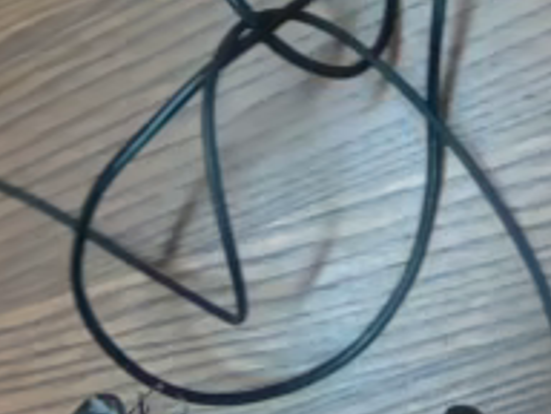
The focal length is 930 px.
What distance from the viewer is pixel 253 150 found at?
0.398 metres

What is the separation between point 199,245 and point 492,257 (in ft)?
0.403

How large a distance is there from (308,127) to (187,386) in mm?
121

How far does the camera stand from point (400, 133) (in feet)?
1.255

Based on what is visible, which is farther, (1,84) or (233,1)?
(1,84)

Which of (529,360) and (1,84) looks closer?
(529,360)

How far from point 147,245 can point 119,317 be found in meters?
0.034

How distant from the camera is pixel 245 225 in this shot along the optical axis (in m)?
0.399

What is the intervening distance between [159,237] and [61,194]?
1.97 inches

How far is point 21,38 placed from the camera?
1.392ft

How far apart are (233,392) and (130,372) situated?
46 millimetres

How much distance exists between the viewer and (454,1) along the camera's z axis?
0.376 metres

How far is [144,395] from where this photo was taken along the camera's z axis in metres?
0.412

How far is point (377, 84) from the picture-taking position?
385 mm

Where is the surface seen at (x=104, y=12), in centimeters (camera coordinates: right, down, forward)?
(-7.6, -8.7, 41.4)

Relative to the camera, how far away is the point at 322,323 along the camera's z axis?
0.392m

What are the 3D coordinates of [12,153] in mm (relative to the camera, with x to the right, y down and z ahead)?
(-119, -25, 426)

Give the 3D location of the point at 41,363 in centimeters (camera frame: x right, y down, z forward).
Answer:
(-10.3, 6.8, 42.3)

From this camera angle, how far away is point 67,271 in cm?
42.0

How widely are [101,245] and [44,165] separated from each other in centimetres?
4.6
